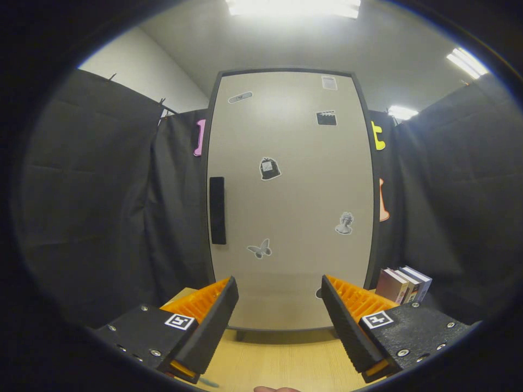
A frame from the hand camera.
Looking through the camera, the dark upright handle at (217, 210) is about 0.34 m away.
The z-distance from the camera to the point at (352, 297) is 0.09 m.
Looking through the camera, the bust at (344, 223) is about 0.32 m away.
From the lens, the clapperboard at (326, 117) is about 0.33 m away.
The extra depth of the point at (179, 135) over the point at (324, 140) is 0.82 m.
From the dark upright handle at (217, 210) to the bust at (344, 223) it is 0.25 m.
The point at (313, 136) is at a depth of 0.33 m.
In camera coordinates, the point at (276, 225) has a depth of 0.34 m.
